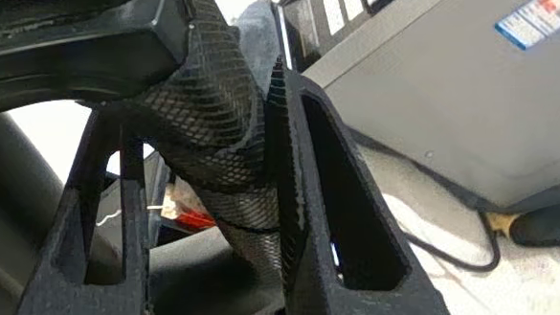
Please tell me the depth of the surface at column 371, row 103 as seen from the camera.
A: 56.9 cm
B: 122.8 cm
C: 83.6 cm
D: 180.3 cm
A
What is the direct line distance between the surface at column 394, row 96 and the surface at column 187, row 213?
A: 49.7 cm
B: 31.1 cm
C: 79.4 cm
B
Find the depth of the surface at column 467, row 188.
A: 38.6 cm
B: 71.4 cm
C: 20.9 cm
B
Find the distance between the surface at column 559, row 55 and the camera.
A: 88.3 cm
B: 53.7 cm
B
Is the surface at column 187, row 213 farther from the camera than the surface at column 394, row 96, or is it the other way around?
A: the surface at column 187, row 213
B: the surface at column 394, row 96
B
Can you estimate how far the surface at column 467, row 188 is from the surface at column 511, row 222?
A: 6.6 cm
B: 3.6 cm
A
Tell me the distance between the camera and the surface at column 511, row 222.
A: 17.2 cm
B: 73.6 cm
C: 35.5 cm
B
